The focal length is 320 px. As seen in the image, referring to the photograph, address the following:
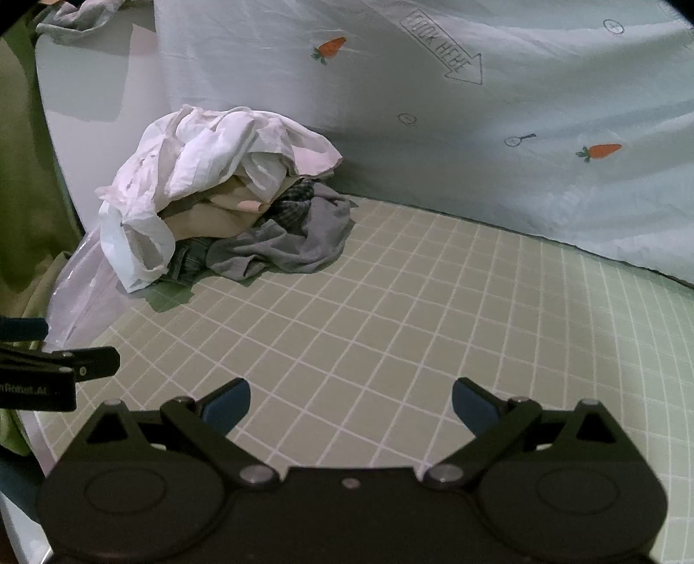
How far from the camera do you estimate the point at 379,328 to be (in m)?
0.358

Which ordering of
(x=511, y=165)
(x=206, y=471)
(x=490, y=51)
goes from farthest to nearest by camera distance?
(x=511, y=165) → (x=490, y=51) → (x=206, y=471)

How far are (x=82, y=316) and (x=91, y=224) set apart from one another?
0.234 metres

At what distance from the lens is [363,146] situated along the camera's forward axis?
0.509 m

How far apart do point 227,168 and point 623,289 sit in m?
0.629

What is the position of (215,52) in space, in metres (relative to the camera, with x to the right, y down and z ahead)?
(-0.267, -0.476, 0.460)

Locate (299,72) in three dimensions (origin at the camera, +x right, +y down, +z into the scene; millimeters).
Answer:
(-86, -367, 437)

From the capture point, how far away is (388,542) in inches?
1.49

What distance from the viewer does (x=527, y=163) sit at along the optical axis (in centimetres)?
37.6

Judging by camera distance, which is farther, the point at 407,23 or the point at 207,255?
the point at 207,255

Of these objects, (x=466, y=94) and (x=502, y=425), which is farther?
(x=466, y=94)

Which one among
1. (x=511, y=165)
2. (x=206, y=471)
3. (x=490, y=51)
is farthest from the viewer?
(x=511, y=165)

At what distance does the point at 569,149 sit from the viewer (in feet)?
1.080

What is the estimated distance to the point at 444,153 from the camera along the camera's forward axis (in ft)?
1.440

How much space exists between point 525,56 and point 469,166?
0.191m

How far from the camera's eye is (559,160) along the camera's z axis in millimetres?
346

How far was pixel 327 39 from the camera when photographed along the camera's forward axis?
37.5 centimetres

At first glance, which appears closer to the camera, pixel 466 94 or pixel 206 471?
pixel 206 471

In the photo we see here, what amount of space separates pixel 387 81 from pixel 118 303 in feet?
1.755

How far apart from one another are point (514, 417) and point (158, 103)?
0.831 metres

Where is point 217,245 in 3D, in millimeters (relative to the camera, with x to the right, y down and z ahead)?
(-194, -73, 433)

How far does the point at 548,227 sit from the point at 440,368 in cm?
29.5

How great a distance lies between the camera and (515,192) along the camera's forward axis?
413 millimetres
